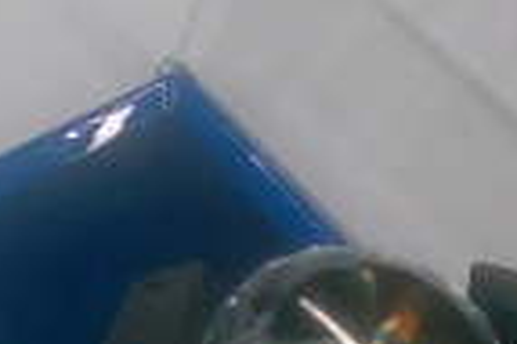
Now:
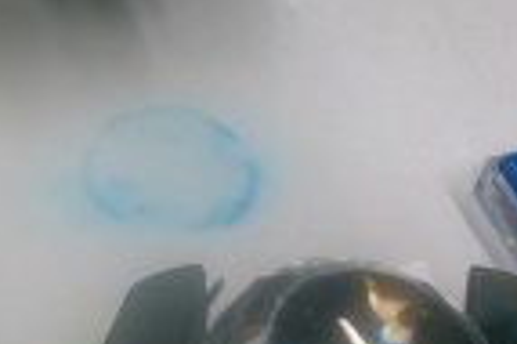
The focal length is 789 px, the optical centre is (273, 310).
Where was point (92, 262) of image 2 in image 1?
out of view
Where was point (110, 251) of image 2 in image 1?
out of view
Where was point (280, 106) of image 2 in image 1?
out of view
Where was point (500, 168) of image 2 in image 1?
out of view
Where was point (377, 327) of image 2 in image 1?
moved
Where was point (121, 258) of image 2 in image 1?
out of view
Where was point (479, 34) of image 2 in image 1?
out of view
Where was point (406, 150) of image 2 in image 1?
out of view
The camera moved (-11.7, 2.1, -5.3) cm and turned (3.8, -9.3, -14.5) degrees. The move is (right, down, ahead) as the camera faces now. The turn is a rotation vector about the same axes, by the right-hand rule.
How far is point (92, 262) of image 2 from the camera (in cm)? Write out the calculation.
In image 1: out of view, so can't triangulate
Depth ≈ 20.1 cm
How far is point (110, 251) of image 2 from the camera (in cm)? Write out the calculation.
In image 1: out of view, so can't triangulate
Depth ≈ 20.3 cm
